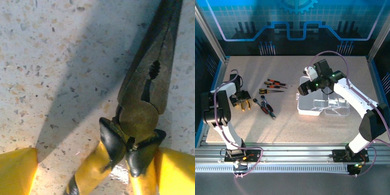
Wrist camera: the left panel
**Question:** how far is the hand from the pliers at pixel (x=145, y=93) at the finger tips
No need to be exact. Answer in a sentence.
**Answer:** The gap between the jaw tips and the pliers at pixel (x=145, y=93) is about 5 cm.

